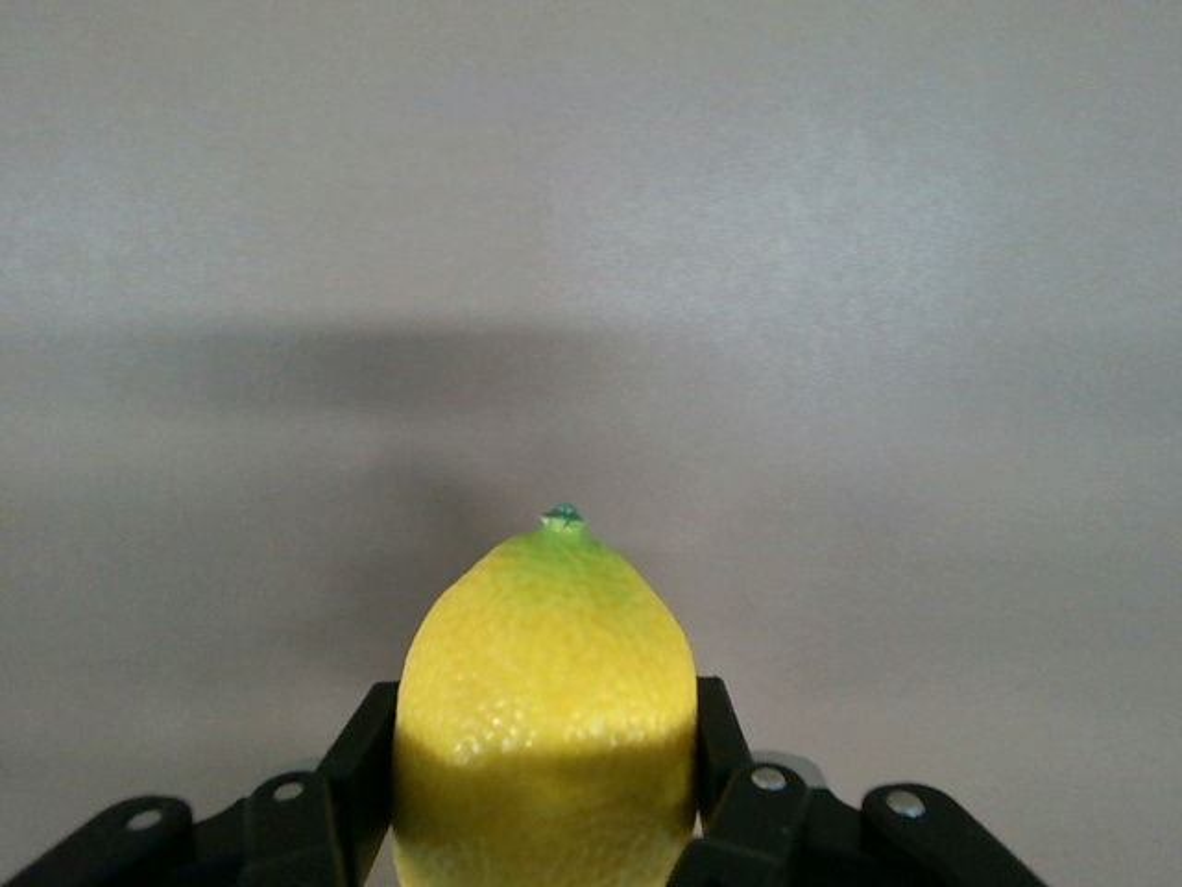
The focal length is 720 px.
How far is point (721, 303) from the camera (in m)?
0.24
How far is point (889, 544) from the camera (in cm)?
25.8
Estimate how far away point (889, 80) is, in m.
0.23
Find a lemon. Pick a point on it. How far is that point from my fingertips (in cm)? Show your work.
Where the fingertips would meet: at (548, 706), depth ≈ 16.4 cm
Lemon: at (547, 692), depth ≈ 11.4 cm
Forward = object depth - fingertip depth = 11.4 - 16.4 = -5.0 cm
Right of the fingertips ≈ 0.3 cm
Down from the fingertips ≈ -2.1 cm
Total distance = √(forward² + right² + down²) = √((-5.0)² + 0.3² + (-2.1)²) = 5.4 cm
